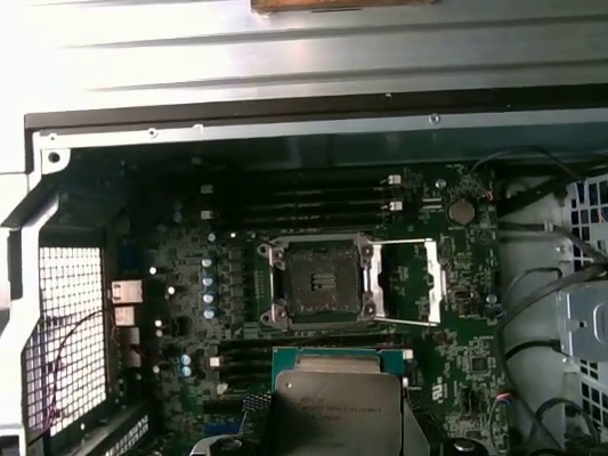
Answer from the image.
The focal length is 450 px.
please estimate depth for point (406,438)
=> 14.0 centimeters.
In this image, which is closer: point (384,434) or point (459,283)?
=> Point (384,434).
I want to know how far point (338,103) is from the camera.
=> 21.9 centimeters.
